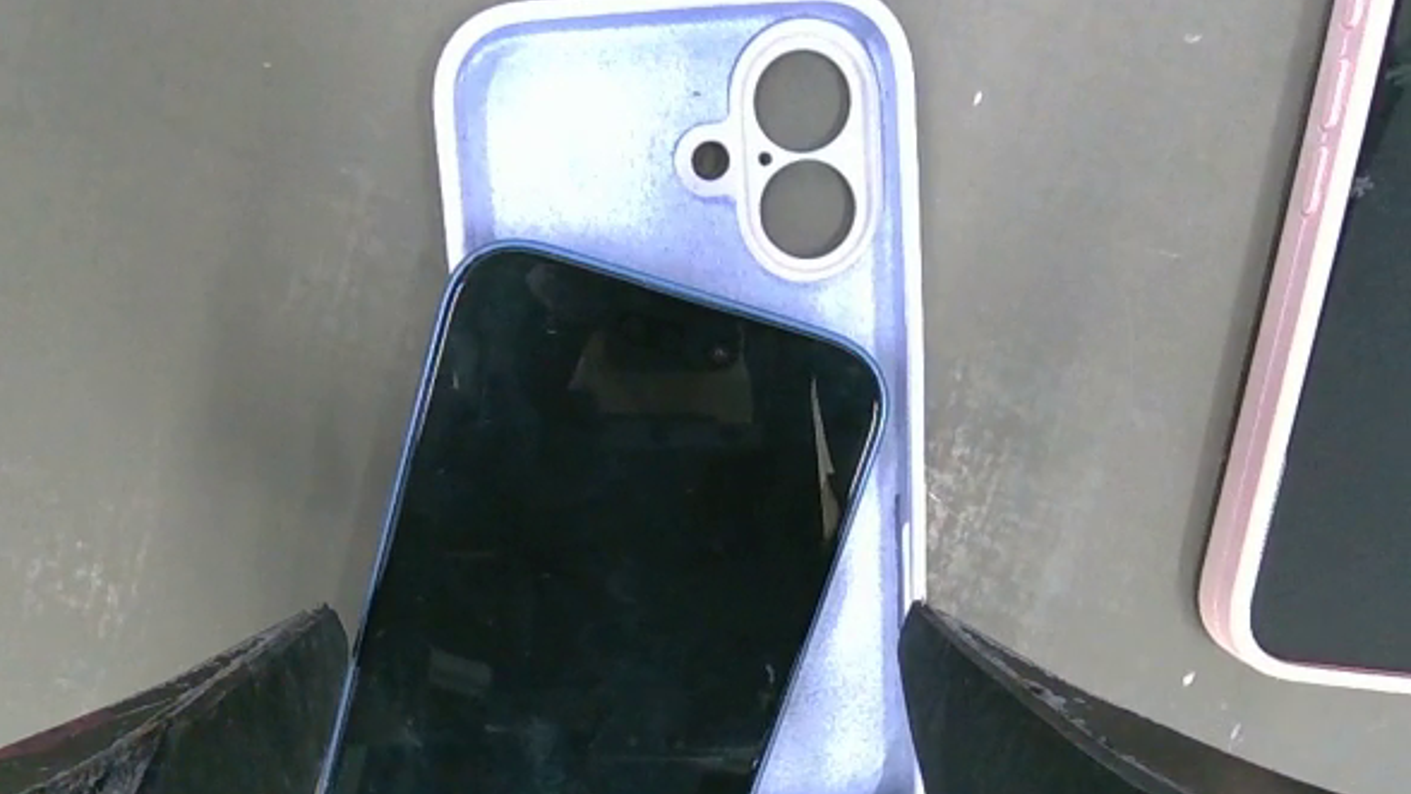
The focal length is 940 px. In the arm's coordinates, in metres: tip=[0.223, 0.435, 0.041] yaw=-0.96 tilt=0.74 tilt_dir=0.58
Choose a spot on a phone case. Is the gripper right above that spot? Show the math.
Phone case: at (574, 104)
Where the gripper would land: (620, 617)
Offset right in the picture ≈ -0.008 m
Offset up in the picture ≈ 0.084 m
Picture right, in the arm's axes = (cos(yaw), sin(yaw)) = (cos(-0.96), sin(-0.96)) = (0.574, -0.819)
Picture up, in the arm's axes = (-sin(yaw), cos(yaw)) = (0.819, 0.574)
Move = offset right * picture right + offset up * picture up = -0.008 * (0.574, -0.819) + 0.084 * (0.819, 0.574) = (0.064, 0.055) m
Goal = tip + move = (0.223, 0.435) + (0.064, 0.055) = (0.287, 0.490) m
Distance to move = sqrt(0.064^2 + 0.055^2) = 0.084 m
Lined up (within 0.02 m)? 0.084 >= 0.02, so no
